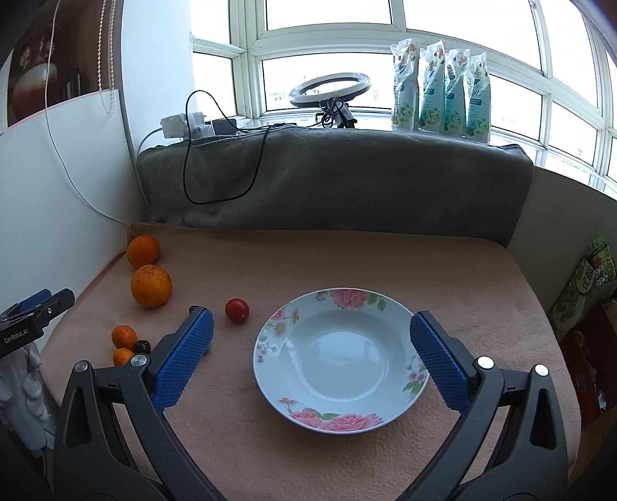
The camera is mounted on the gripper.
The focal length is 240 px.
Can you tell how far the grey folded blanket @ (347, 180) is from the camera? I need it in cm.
36.8 cm

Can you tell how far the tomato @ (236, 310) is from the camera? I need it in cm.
28.5 cm

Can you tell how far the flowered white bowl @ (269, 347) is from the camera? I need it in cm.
23.5 cm

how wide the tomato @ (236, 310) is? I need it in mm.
34 mm

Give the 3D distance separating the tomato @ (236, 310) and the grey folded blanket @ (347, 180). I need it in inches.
10.0 in

